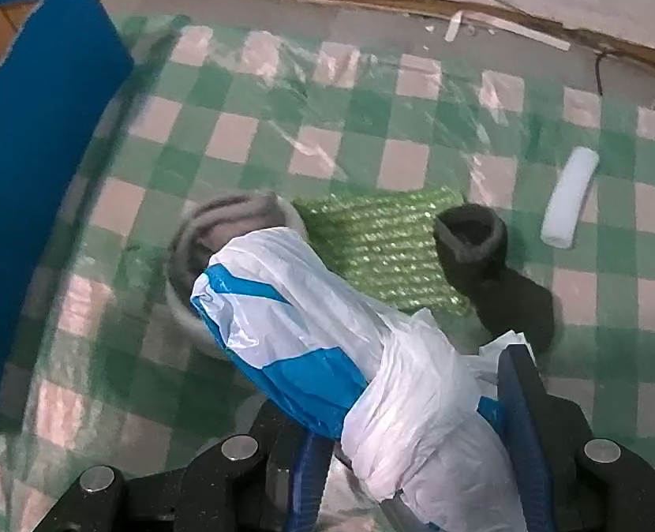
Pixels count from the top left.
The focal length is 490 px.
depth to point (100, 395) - 26.5 centimeters
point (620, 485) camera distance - 6.0 centimeters
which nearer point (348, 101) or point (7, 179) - point (7, 179)
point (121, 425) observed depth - 26.1 centimeters
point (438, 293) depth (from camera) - 27.3 centimeters
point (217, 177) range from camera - 31.3 centimeters
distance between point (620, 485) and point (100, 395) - 27.8 centimeters
